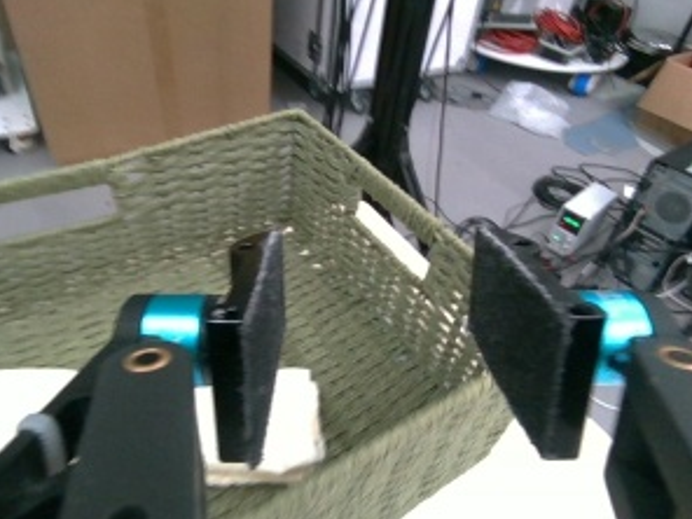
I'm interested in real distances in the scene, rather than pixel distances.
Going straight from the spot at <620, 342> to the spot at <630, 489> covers 0.020 m.
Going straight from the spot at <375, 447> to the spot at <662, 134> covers 2.460 m.
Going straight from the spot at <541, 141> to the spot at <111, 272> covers 2.030 m.
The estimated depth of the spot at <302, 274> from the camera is 0.412 m.
